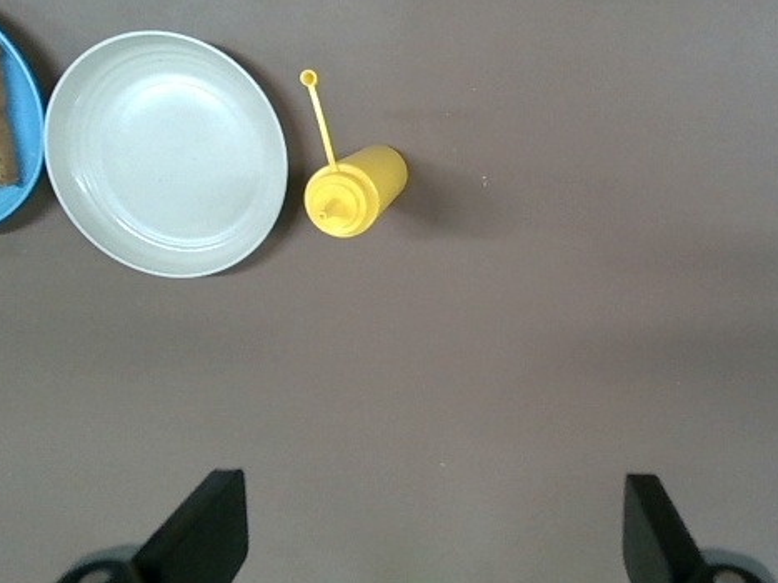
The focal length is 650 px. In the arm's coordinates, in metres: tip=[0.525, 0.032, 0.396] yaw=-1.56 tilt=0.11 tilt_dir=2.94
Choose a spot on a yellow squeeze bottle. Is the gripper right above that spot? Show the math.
Yellow squeeze bottle: at (349, 194)
Where the gripper would land: (477, 222)
Error right in the picture ≈ -0.074 m
Error up in the picture ≈ 0.045 m
Picture right, in the arm's axes = (cos(yaw), sin(yaw)) = (cos(-1.56), sin(-1.56)) = (0.011, -1.000)
Picture up, in the arm's axes = (-sin(yaw), cos(yaw)) = (1.000, 0.011)
Move = error right × picture right + error up × picture up = -0.074 × (0.011, -1.000) + 0.045 × (1.000, 0.011) = (0.044, 0.074) m
New position = tip + move = (0.525, 0.032) + (0.044, 0.074) = (0.569, 0.106) m
Length of the move = √(0.044² + 0.074²) = 0.086 m
Lined up (within 0.02 m)? 0.086 ≥ 0.02, so no
